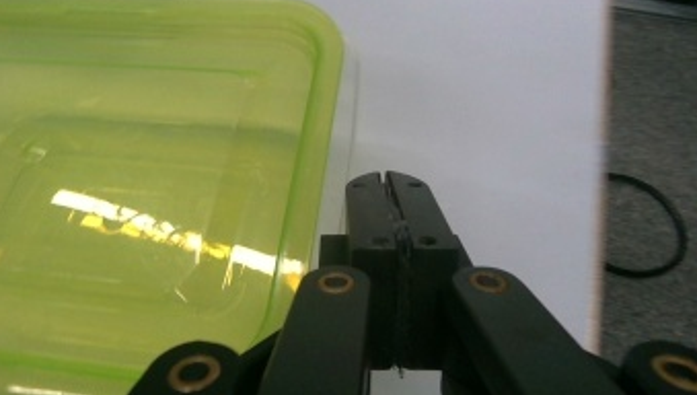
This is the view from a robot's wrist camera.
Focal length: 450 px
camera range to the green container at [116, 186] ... 16cm
